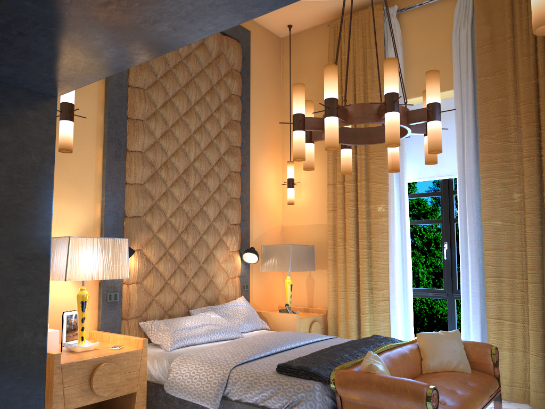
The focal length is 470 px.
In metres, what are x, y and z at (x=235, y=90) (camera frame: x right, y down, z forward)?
(-0.42, -1.39, 5.33)

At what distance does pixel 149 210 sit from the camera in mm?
4310

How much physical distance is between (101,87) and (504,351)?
4.27 m

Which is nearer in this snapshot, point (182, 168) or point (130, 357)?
point (130, 357)

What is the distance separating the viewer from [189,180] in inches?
185

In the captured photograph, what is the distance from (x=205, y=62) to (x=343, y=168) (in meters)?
2.15

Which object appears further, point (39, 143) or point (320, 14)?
point (320, 14)

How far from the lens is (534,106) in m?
4.20

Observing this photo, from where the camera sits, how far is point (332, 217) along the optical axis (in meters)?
5.40

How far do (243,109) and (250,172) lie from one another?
740 millimetres

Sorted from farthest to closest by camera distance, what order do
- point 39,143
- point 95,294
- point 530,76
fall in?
point 530,76
point 95,294
point 39,143

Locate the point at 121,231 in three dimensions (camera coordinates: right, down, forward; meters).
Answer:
(-1.31, 0.15, 4.07)

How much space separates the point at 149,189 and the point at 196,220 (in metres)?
0.63

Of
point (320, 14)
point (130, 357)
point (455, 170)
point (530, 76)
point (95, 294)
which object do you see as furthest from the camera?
point (320, 14)

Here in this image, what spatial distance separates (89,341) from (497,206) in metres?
3.75

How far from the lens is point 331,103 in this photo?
2.90 m

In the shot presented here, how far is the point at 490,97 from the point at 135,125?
131 inches

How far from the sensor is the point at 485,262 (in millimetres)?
4429

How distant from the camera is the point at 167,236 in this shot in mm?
4419

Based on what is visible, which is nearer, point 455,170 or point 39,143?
point 39,143

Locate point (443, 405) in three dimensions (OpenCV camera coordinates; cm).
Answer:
(104, 116, 288)

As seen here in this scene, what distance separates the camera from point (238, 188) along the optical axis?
5248 mm

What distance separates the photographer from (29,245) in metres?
2.27
